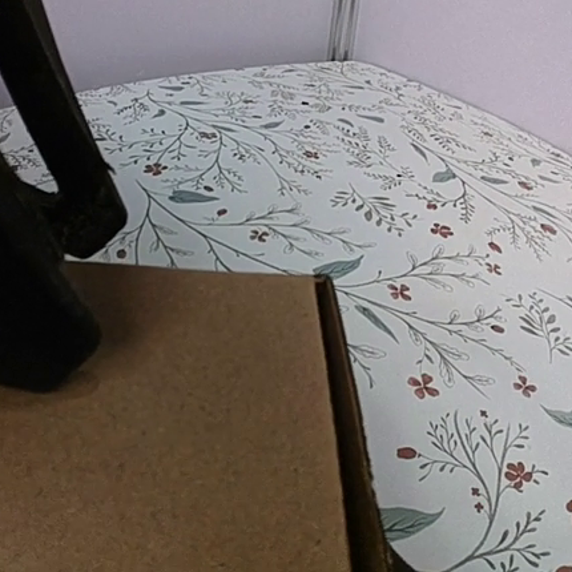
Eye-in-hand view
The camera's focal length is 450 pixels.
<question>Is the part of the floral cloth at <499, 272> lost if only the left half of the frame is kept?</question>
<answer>Yes.</answer>
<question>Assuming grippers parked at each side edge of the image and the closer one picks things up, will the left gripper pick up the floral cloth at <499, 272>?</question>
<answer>No.</answer>
